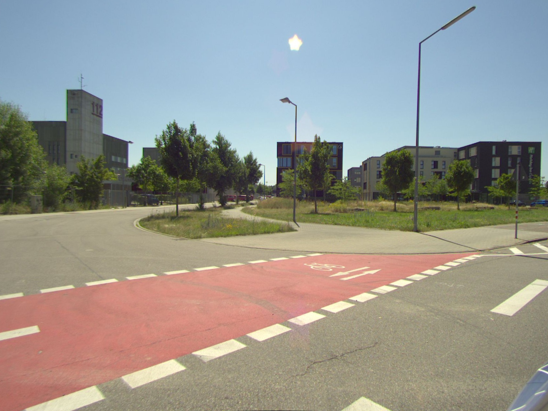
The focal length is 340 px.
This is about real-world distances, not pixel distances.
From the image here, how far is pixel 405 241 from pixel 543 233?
752 centimetres

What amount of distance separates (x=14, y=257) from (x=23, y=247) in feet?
6.09

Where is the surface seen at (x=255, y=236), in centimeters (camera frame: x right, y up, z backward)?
(-73, -118, -1359)

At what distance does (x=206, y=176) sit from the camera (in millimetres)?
32691

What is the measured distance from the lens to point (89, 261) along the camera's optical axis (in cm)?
792

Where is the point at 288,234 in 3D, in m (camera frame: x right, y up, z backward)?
(0.62, -1.15, -14.12)

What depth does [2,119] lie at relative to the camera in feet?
87.3

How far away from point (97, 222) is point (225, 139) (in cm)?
2697

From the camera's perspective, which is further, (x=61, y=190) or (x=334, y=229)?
(x=61, y=190)

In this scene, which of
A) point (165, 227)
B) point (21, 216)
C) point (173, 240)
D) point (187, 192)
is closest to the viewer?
point (173, 240)

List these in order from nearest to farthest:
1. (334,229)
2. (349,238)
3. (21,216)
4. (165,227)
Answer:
(349,238) → (165,227) → (334,229) → (21,216)

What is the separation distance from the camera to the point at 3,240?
38.0ft

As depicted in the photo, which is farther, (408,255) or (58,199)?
(58,199)

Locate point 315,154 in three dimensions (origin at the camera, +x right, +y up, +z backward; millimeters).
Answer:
(3777, 4517, -31061)

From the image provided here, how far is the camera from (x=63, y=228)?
50.6 feet

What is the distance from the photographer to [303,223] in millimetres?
19334

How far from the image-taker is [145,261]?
7972mm

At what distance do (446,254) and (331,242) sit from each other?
3526 mm

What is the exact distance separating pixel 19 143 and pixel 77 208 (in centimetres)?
699

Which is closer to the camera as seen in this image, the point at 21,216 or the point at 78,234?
the point at 78,234

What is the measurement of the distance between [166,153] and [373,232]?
48.5 feet

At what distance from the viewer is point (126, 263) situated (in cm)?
776

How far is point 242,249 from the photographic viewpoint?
10296mm
